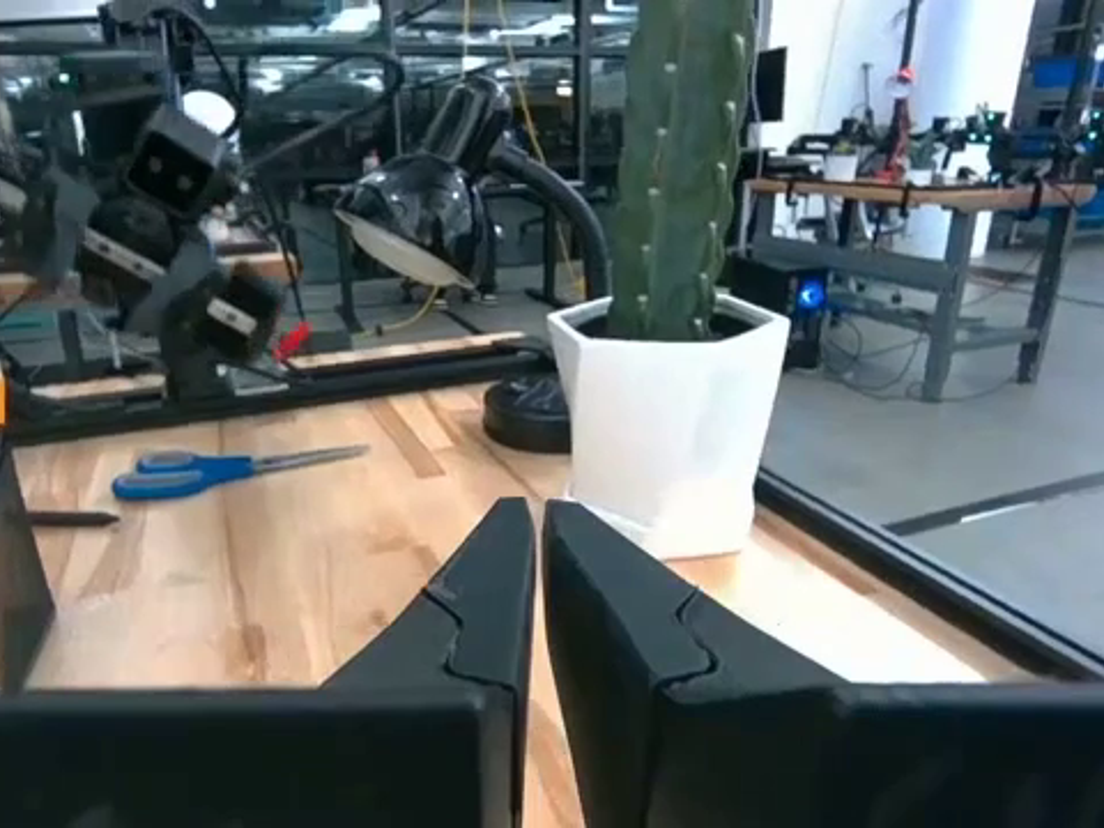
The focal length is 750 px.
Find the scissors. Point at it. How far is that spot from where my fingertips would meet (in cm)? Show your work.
Where the fingertips would meet: at (552, 537), depth ≈ 10.9 cm
Scissors: at (173, 474), depth ≈ 56.9 cm
Forward = object depth - fingertip depth = 56.9 - 10.9 = 46.0 cm
Right of the fingertips ≈ -24.4 cm
Down from the fingertips ≈ 3.1 cm
Total distance = √(forward² + right² + down²) = √(46.0² + (-24.4)² + 3.1²) = 52.2 cm
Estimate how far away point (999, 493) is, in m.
2.007
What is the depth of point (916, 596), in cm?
40.2
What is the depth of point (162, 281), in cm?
41.6
